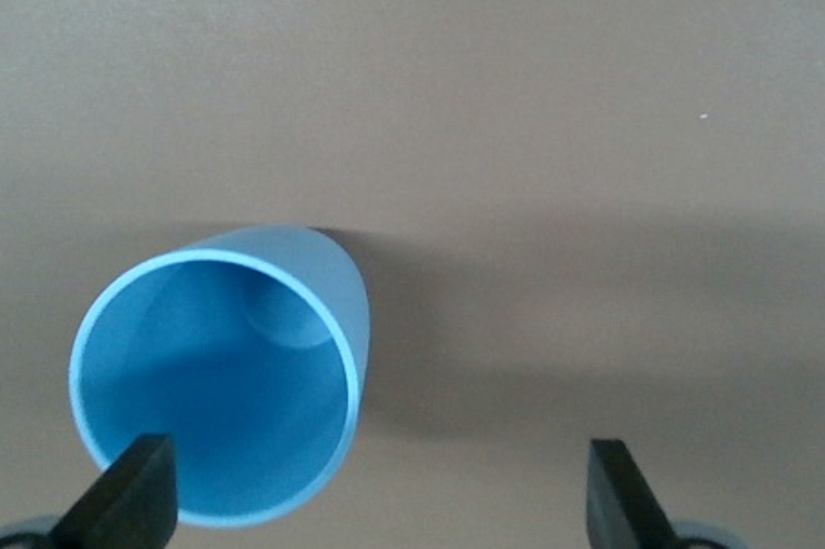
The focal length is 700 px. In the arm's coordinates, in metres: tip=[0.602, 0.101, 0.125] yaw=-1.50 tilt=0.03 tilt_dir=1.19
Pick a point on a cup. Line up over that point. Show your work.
Cup: pixel (225, 343)
Spot straight below the gripper: (414, 312)
Offset right in the picture ~ -0.074 m
Offset up in the picture ~ -0.007 m
Picture right, in the arm's axes = (cos(yaw), sin(yaw)) = (cos(-1.50), sin(-1.50)) = (0.071, -0.997)
Picture up, in the arm's axes = (-sin(yaw), cos(yaw)) = (0.997, 0.071)
Move = offset right * picture right + offset up * picture up = -0.074 * (0.071, -0.997) + (-0.007) * (0.997, 0.071) = (-0.012, 0.073) m
New position = tip + move = (0.602, 0.101) + (-0.012, 0.073) = (0.590, 0.174) m
Distance to move = sqrt((-0.012)**2 + 0.073**2) = 0.074 m
Lined up to begin with (within 0.02 m)? 0.074 >= 0.02, so no
